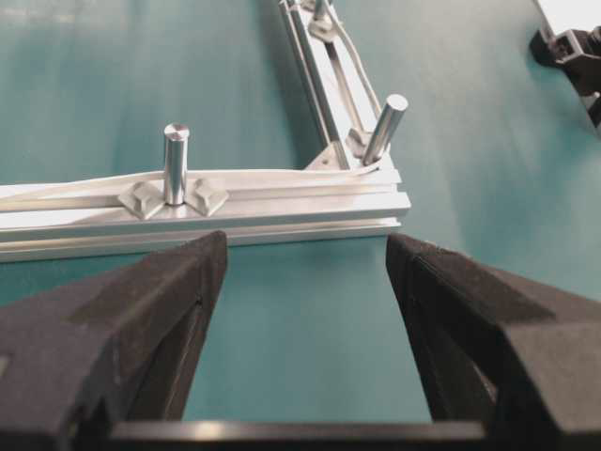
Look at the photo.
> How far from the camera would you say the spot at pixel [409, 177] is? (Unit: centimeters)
That's 43 centimeters.
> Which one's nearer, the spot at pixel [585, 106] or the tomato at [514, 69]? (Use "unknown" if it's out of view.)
unknown
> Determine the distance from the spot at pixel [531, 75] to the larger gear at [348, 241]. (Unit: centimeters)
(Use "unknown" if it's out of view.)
unknown
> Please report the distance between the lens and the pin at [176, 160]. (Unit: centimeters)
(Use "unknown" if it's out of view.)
Looks like 31 centimeters.
